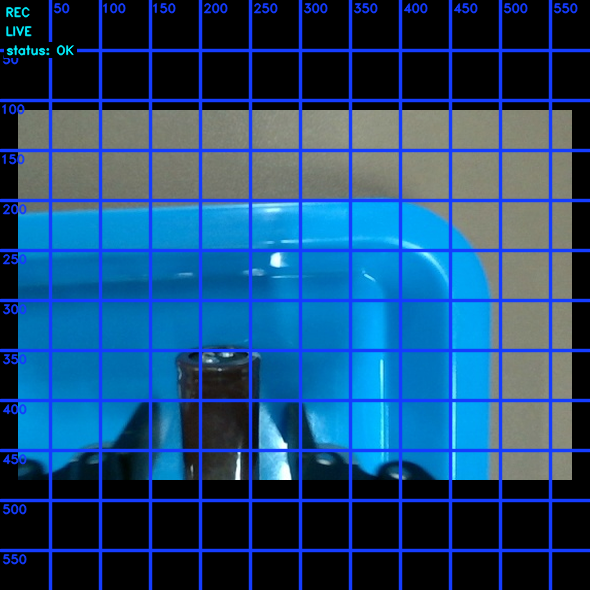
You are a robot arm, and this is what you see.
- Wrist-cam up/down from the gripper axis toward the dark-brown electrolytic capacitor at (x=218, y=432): Up.
